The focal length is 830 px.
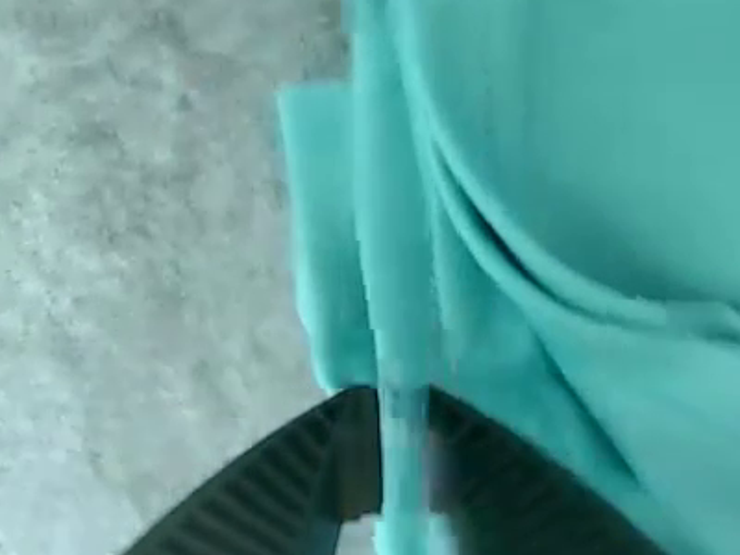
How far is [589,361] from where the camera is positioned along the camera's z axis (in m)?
0.120

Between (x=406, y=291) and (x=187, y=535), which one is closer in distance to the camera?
(x=187, y=535)

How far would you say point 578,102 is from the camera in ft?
0.350

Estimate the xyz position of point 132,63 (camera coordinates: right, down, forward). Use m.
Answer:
(-0.038, -0.034, 0.136)

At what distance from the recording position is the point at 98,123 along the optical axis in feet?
0.461

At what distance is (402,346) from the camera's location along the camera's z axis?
12.3 centimetres

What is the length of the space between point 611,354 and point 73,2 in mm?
98

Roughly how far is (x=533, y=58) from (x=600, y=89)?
0.010 metres

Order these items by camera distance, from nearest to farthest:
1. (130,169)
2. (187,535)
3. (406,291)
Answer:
1. (187,535)
2. (406,291)
3. (130,169)

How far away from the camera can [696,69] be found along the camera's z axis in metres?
0.105

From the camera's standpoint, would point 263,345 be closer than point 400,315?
No

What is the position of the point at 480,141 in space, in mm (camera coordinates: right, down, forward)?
(14, -17, 106)

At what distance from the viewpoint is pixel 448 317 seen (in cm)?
12.1

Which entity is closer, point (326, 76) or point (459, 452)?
point (459, 452)

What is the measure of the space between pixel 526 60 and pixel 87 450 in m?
0.117

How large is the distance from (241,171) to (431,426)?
5.5 cm

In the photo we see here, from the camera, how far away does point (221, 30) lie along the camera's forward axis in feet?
0.440

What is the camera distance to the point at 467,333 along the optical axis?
0.122 meters

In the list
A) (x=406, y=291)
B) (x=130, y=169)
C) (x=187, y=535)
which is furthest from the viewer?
(x=130, y=169)

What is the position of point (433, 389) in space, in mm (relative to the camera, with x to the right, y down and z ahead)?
(10, 17, 126)

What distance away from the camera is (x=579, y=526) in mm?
97

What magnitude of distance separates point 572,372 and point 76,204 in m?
0.088

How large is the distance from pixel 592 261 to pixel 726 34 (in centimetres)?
3.4
